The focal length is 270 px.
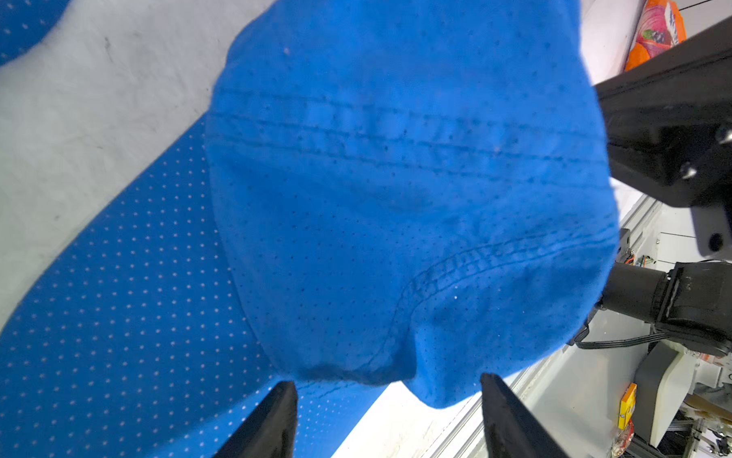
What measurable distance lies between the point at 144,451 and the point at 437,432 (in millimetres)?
213

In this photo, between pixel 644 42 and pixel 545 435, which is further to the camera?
pixel 644 42

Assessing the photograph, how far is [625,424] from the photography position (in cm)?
58.2

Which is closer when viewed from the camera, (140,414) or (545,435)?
(545,435)

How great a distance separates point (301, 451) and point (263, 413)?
0.294 feet

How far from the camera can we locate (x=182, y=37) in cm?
10.3

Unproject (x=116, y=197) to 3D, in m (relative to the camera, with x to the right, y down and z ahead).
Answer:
(-0.088, -0.010, 0.101)

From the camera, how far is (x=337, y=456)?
177mm

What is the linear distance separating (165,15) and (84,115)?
4.2 centimetres

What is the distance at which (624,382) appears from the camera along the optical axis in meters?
0.571

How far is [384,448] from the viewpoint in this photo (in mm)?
201

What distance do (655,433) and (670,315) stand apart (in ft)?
1.785

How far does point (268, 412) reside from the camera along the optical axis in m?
0.076

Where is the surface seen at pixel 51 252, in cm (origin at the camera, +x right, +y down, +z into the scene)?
(-10.5, 0.8, 9.6)

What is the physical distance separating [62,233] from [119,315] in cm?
3.1

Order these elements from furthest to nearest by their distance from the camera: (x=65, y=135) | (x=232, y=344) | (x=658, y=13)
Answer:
(x=658, y=13), (x=232, y=344), (x=65, y=135)

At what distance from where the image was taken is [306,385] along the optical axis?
131mm

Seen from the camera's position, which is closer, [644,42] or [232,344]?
[232,344]

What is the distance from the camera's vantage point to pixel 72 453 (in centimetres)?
9.8

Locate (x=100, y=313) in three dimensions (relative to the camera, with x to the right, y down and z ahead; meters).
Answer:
(-0.094, 0.028, 0.101)

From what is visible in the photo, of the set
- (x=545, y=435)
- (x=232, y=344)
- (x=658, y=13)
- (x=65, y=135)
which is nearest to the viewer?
(x=545, y=435)

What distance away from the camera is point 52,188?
0.093 metres

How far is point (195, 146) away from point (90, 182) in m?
0.034
